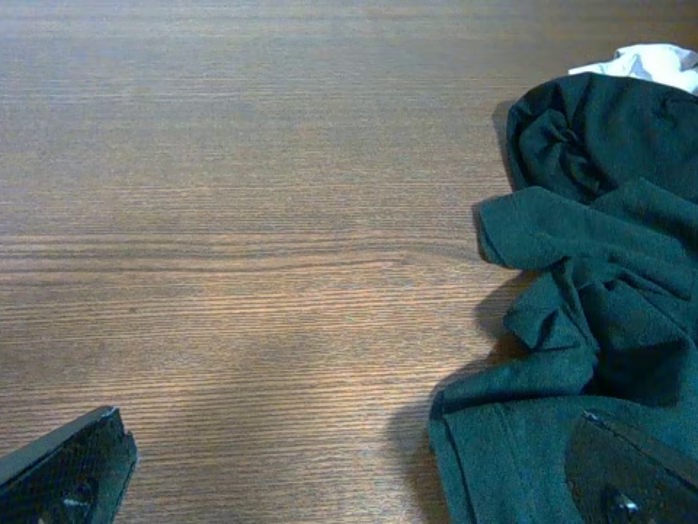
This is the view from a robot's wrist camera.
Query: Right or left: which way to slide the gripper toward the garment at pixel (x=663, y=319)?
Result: Right.
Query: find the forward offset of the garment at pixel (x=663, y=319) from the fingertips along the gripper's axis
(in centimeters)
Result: About 11.8 centimetres.
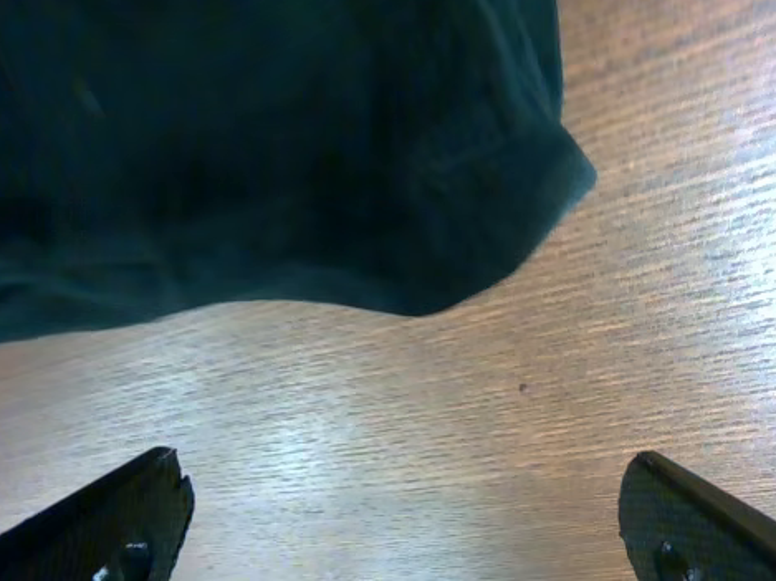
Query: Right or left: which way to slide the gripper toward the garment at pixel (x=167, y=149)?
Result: Left.
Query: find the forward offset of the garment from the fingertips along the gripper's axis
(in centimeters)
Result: About 7.4 centimetres.
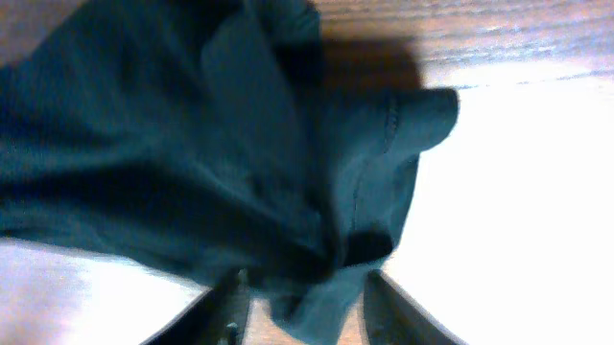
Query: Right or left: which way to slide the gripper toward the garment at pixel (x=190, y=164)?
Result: Left.
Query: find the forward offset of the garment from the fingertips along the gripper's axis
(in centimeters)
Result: About 5.4 centimetres.
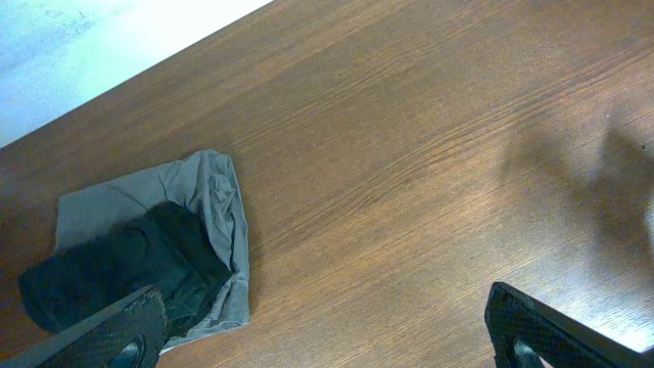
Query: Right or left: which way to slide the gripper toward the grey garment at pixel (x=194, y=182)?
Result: Left.
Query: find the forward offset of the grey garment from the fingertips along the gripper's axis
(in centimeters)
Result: About 36.8 centimetres.
